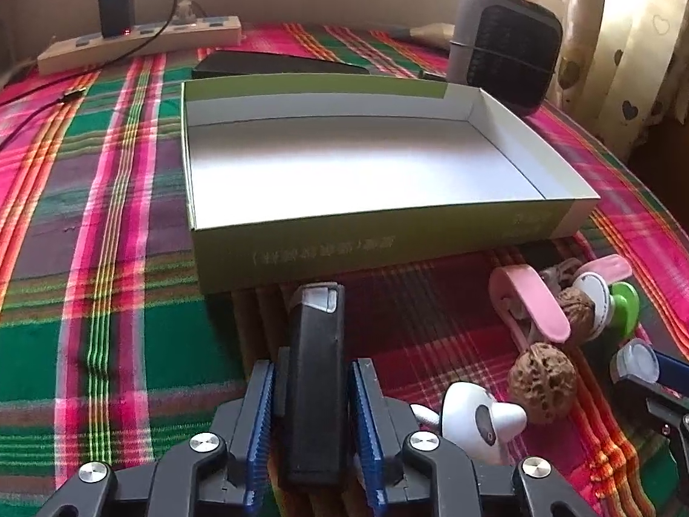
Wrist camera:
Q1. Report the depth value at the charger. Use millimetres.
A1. approximately 308 mm

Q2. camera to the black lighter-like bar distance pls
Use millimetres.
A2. approximately 103 mm

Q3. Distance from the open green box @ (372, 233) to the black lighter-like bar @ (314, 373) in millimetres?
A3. approximately 65 mm

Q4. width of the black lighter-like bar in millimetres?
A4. approximately 17 mm

